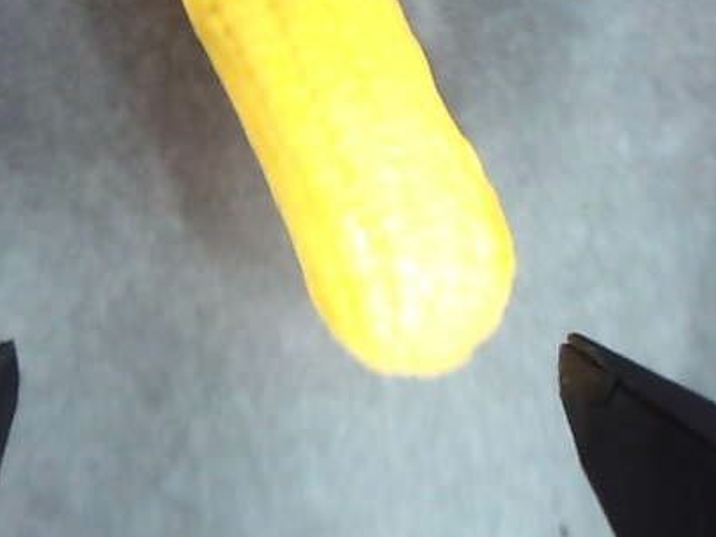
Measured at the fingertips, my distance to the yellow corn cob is 0.055 metres.
